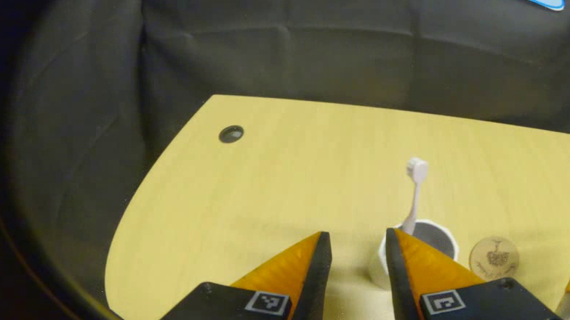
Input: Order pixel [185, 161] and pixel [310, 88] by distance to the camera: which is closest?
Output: Pixel [185, 161].
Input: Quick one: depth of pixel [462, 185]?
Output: Approximately 12.3 inches.
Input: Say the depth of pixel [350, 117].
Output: Approximately 19.1 inches.
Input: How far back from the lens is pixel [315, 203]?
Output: Approximately 13.9 inches.
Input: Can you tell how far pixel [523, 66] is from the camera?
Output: Approximately 11.2 inches.
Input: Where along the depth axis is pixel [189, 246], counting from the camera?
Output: Approximately 12.9 inches.
